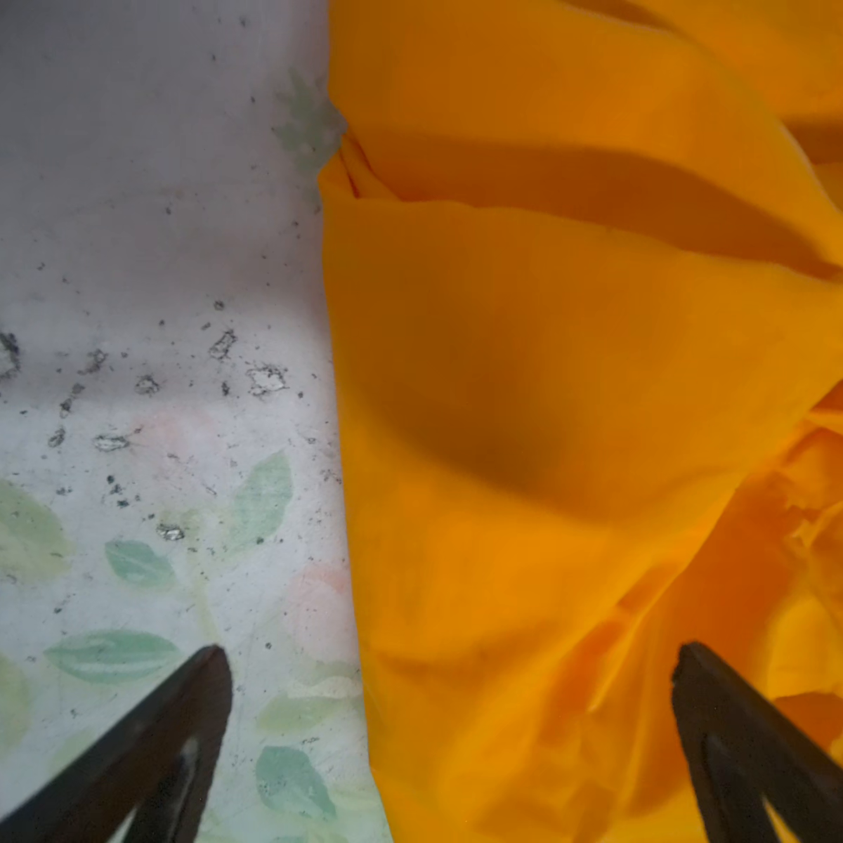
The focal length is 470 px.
The gripper's remaining advance to be level with the orange cloth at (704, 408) is 44 millimetres.
The arm's lateral step to align the jaws with the orange cloth is 64 millimetres to the right.
In the eye-in-hand camera, the up/down gap between the gripper's aim and the orange cloth is 34 millimetres up.
